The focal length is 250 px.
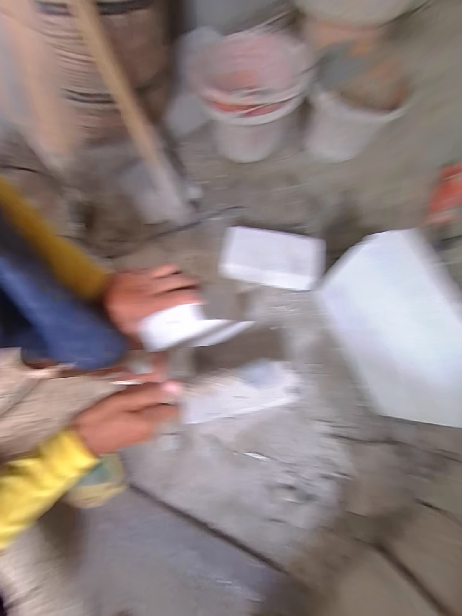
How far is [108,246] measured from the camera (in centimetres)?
63.2

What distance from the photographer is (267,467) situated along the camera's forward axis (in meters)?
0.49

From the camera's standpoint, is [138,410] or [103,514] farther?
[103,514]

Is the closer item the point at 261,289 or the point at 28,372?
the point at 28,372

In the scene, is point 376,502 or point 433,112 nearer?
point 376,502

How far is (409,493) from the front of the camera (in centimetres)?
45.7

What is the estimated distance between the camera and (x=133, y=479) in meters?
0.48

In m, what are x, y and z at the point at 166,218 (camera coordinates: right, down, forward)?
(-0.161, -0.226, 0.639)

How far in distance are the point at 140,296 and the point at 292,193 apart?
1.691 feet

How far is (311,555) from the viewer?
1.441 feet

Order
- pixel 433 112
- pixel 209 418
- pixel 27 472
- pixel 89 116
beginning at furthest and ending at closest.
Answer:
pixel 433 112 → pixel 89 116 → pixel 209 418 → pixel 27 472

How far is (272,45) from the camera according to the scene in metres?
0.60

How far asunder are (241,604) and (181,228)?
0.75m

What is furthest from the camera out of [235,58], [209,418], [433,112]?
[433,112]

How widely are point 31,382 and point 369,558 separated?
713 millimetres

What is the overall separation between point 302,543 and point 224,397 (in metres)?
0.29

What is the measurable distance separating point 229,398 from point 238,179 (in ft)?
1.90

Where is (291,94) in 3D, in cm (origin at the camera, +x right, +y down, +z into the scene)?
(12.6, -44.6, 53.0)

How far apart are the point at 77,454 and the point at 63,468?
0.02 meters

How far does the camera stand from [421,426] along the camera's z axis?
1.685 ft

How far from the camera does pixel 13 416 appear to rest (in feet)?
1.72

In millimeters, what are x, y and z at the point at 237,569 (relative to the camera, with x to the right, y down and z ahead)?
(10, 452, 438)

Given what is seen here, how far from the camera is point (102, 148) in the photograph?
61.8cm
